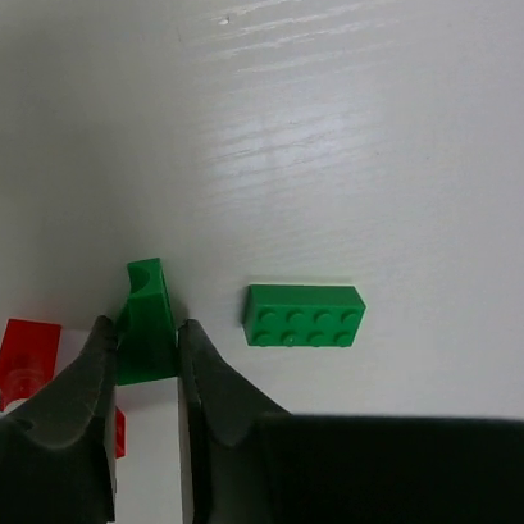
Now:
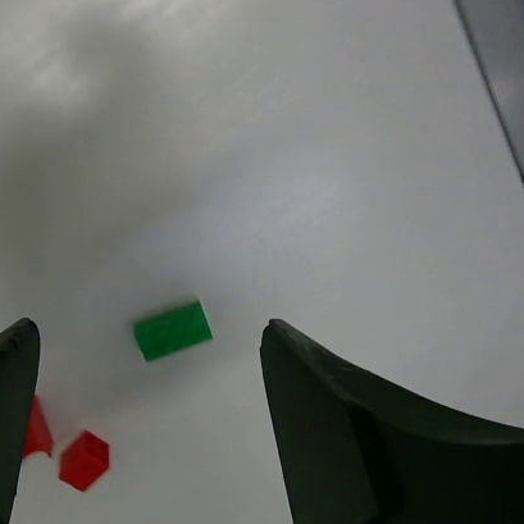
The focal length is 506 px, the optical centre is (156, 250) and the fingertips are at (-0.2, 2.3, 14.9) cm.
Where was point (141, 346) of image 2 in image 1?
[247, 323]
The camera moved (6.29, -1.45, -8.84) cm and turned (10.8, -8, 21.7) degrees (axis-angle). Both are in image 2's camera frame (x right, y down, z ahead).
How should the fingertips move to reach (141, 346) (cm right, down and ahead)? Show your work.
In image 1: (247, 323)
Lens distortion: small
With the camera's turn undone = (247, 323) rotated by (-10.8, 8, -21.7) degrees = (367, 370)
Disparity in x = 367 − 141 = 226 px
Pixels from centre = 367 − 156 = 211 px
Depth = (focal length × move right − pixels from centre × move ahead) ÷ disparity = (506 × 6.29 − 211 × (-8.84)) ÷ 226 = (3182.74 − (-1865.24)) ÷ 226 = 5047.98 ÷ 226 = 22.3 cm
Right of the camera = (x − centre x) × depth ÷ focal length = (141 − 156) × 22.3 ÷ 506 = -0.7 cm
Down from the camera = (y − centre y) × depth ÷ focal length = (346 − 250) × 22.3 ÷ 506 = 4.2 cm
Offset = (right, down, depth) − fingertips = (-0.7, 4.2, 22.3) − (-0.2, 2.3, 14.9) = (-0.5, 1.9, 7.4) cm
Between the fingers? no
